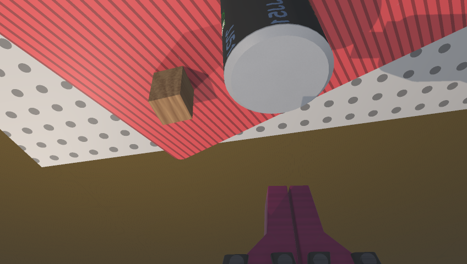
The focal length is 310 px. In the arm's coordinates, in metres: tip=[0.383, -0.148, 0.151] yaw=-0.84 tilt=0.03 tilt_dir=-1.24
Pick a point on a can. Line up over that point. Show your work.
Can: at (273, 54)
Spot straight below the gripper: (262, 71)
Offset right in the picture: about 0.005 m
Offset up in the picture: about 0.012 m
Picture right, in the arm's axes = (cos(yaw), sin(yaw)) = (cos(-0.84), sin(-0.84)) = (0.667, -0.745)
Picture up, in the arm's axes = (-sin(yaw), cos(yaw)) = (0.745, 0.667)
Move = offset right * picture right + offset up * picture up = 0.005 * (0.667, -0.745) + 0.012 * (0.745, 0.667) = (0.012, 0.004) m
Goal = tip + move = (0.383, -0.148) + (0.012, 0.004) = (0.395, -0.144) m
Distance to move = sqrt(0.012^2 + 0.004^2) = 0.013 m
Lined up before the move (within 0.02 m)? 0.013 < 0.02, so yes
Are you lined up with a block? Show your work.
Block: at (172, 95)
Spot straight below the gripper: (262, 71)
Offset right in the picture: about -0.072 m
Offset up in the picture: about -0.085 m
Picture right, in the arm's axes = (cos(yaw), sin(yaw)) = (cos(-0.84), sin(-0.84)) = (0.667, -0.745)
Picture up, in the arm's axes = (-sin(yaw), cos(yaw)) = (0.745, 0.667)
Move = offset right * picture right + offset up * picture up = -0.072 * (0.667, -0.745) + (-0.085) * (0.745, 0.667) = (-0.111, -0.003) m
Goal = tip + move = (0.383, -0.148) + (-0.111, -0.003) = (0.272, -0.151) m
Distance to move = sqrt((-0.111)^2 + (-0.003)^2) = 0.111 m
Lined up (within 0.02 m)? 0.111 >= 0.02, so no
